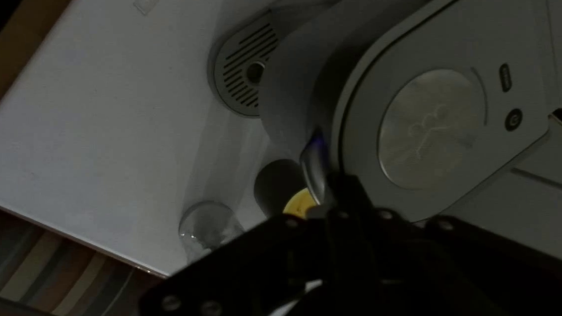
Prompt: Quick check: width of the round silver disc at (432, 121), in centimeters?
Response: 6.4 cm

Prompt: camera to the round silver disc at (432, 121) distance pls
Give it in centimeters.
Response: 18.7 cm

